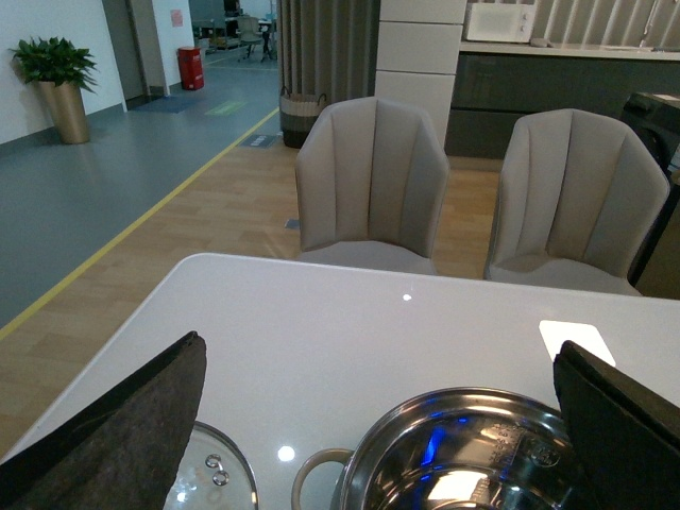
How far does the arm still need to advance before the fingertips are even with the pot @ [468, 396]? 182 millimetres
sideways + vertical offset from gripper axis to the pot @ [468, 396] 104 millimetres right; 217 millimetres down
